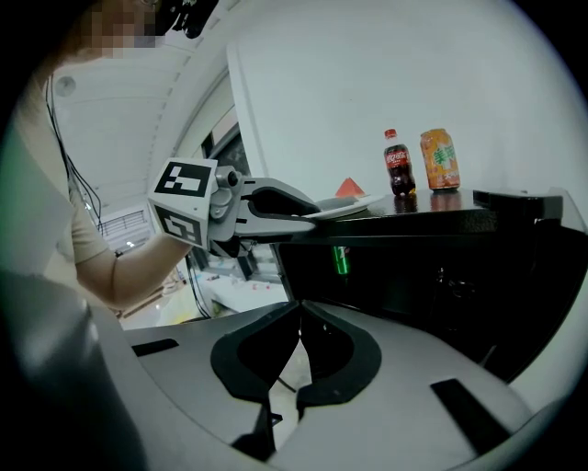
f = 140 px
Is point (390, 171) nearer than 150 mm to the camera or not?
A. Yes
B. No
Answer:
B. No
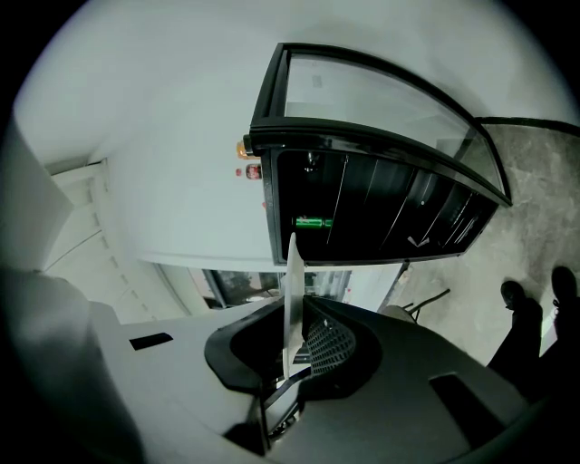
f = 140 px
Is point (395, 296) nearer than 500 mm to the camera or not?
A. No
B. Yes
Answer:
A. No
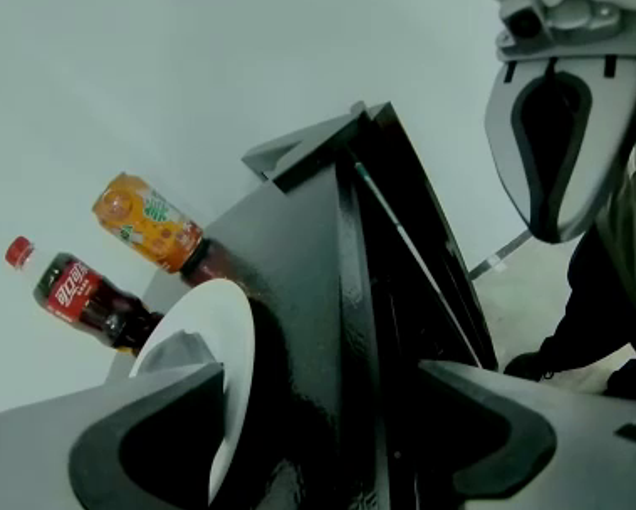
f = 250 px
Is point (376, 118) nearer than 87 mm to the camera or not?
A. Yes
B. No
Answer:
B. No
